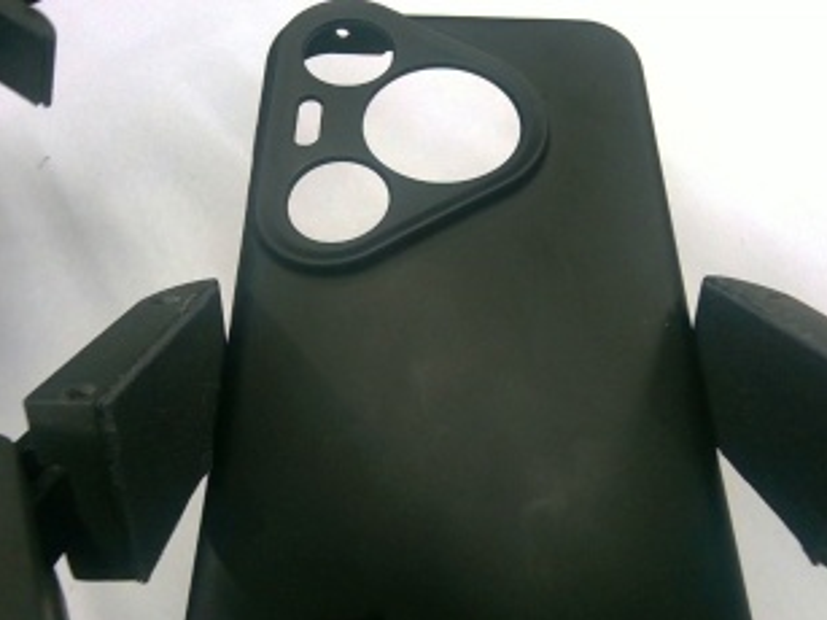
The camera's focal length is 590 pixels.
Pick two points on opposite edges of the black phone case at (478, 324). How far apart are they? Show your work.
Real size ~ 7.2 cm
Edges: (233, 324), (688, 324)
Size in the image = 688 - 233 = 455 px
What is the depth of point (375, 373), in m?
0.09
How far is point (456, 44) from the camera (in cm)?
10.7
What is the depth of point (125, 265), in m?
0.26
